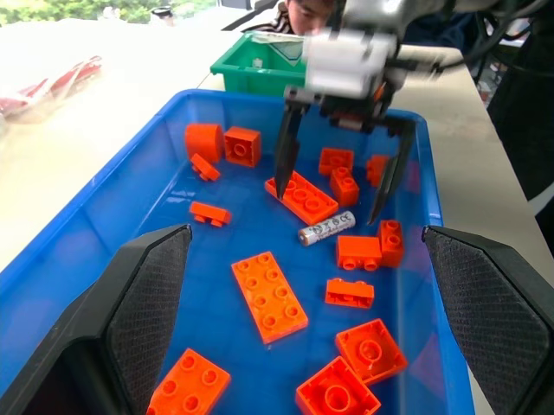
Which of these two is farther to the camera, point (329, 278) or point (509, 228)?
point (509, 228)

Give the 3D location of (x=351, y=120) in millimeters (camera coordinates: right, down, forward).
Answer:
(52, -63, 241)

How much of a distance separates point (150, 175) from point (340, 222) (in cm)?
16.5

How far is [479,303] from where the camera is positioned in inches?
2.92

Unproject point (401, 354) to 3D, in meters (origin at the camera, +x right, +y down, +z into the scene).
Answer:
(0.069, 0.080, 0.188)

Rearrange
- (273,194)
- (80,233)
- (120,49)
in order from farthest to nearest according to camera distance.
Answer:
(120,49) > (273,194) > (80,233)

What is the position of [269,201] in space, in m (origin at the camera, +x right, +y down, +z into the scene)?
(-0.006, -0.007, 0.305)

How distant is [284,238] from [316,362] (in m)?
0.10

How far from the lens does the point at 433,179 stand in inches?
9.04

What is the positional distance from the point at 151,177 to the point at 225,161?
81mm

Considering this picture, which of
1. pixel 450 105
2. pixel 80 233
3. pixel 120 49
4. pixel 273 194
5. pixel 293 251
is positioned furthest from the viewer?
pixel 120 49

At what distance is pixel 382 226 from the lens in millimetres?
251

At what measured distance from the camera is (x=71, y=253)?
213 mm

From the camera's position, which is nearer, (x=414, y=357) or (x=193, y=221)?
(x=414, y=357)

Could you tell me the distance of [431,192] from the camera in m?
0.22

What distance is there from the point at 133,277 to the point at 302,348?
0.16 m

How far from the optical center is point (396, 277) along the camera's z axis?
0.782ft

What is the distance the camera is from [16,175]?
0.36 m

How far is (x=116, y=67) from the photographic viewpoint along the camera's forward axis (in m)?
0.57

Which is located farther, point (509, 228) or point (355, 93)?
point (509, 228)

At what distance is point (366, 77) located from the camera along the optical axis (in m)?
0.17

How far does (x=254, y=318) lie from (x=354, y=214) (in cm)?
12.5

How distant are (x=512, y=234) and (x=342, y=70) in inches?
8.38
